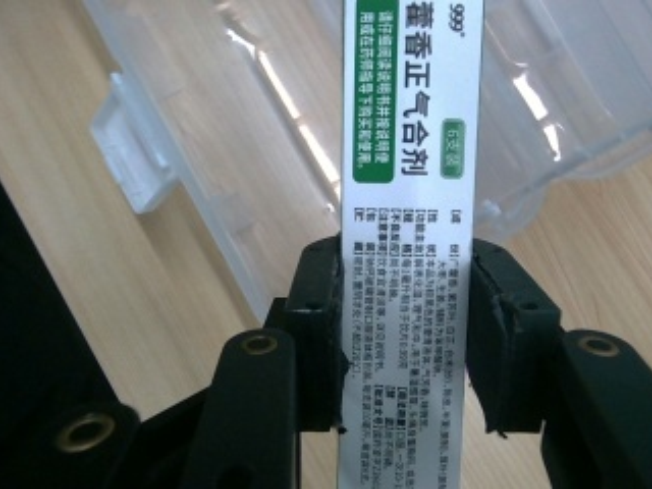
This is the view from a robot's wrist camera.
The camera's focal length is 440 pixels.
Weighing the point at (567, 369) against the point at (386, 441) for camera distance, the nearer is the point at (567, 369).
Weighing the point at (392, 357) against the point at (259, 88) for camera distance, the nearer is the point at (392, 357).
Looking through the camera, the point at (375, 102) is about 0.090 meters away.
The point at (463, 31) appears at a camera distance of 0.087 meters.
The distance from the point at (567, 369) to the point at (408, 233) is 0.040 meters.
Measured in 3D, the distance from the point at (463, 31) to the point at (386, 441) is 0.090 meters.
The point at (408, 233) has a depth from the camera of 0.092 meters.
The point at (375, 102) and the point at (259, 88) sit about 0.295 meters from each other.
